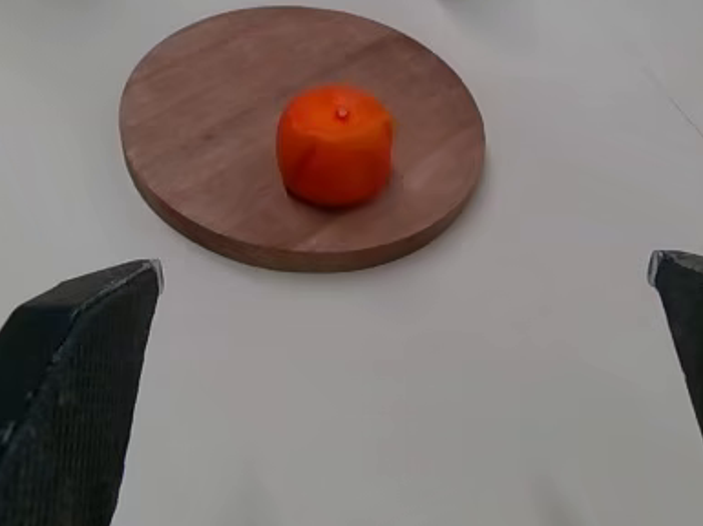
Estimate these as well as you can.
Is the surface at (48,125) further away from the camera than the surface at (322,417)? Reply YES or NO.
YES
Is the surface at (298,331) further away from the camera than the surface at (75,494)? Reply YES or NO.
YES
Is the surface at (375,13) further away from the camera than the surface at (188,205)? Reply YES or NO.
YES
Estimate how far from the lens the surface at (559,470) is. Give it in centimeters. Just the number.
21.4
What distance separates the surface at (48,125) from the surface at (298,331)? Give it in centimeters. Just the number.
12.8
